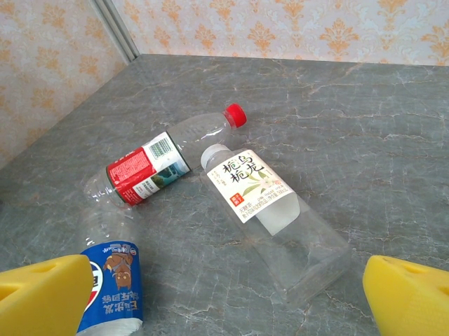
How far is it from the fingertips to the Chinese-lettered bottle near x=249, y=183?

18.0 centimeters

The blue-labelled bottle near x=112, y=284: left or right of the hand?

left

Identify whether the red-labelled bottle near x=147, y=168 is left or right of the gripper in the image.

left

